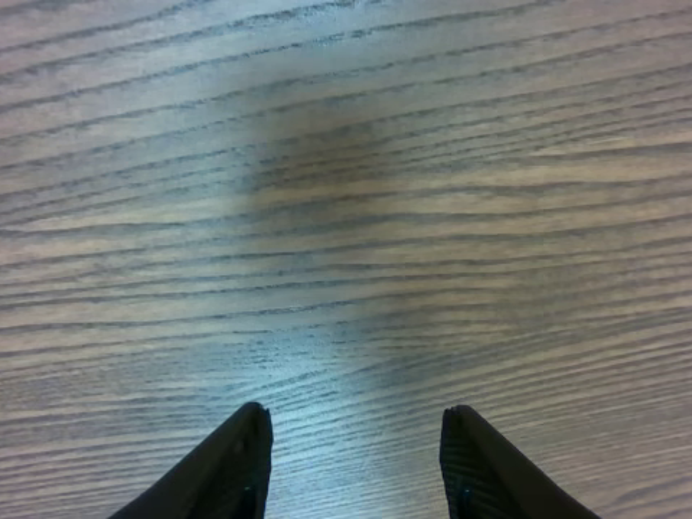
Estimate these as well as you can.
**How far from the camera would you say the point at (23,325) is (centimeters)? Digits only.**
16.8

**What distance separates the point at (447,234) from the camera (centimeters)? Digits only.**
16.8

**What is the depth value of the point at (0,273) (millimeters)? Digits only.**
161

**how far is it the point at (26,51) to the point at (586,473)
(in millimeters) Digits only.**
271

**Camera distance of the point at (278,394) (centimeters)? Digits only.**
18.5

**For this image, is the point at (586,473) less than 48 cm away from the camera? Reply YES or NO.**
YES

